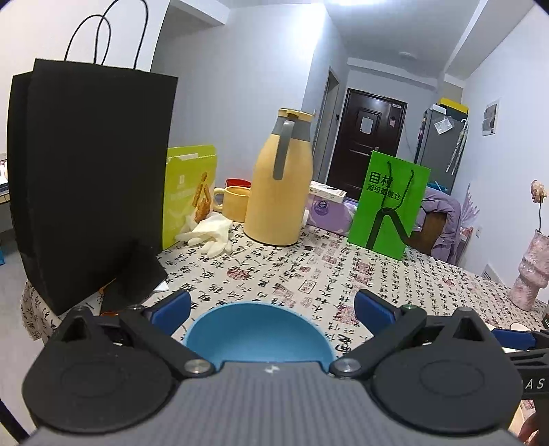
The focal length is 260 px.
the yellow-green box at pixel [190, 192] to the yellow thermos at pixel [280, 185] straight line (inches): 7.5
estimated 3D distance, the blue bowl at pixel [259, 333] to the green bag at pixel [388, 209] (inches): 20.5
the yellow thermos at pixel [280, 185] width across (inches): 5.2
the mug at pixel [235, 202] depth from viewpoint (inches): 26.7
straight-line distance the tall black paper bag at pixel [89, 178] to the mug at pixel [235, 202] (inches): 17.2
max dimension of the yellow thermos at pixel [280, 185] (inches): 12.2
